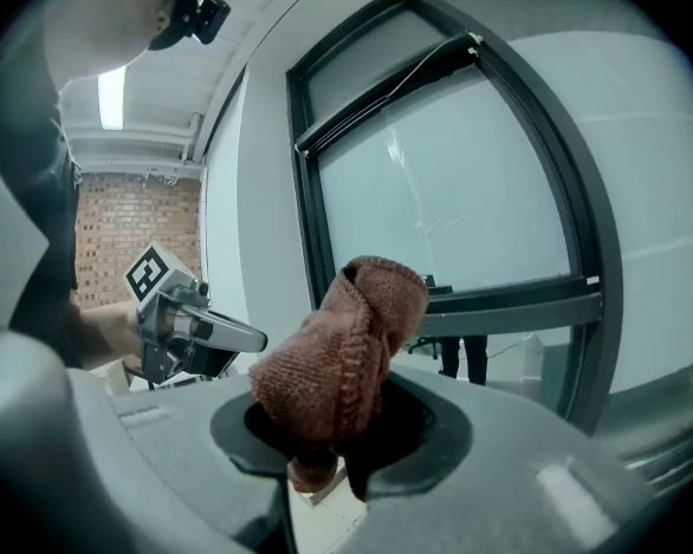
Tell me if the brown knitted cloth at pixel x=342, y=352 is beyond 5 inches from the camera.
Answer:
no
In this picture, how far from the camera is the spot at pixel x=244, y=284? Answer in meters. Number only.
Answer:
0.560
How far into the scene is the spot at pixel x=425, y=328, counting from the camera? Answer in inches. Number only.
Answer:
19.3
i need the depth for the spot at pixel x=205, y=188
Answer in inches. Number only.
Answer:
48.7
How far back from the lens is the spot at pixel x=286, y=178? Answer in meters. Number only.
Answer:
0.753
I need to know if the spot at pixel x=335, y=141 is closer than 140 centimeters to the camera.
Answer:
yes
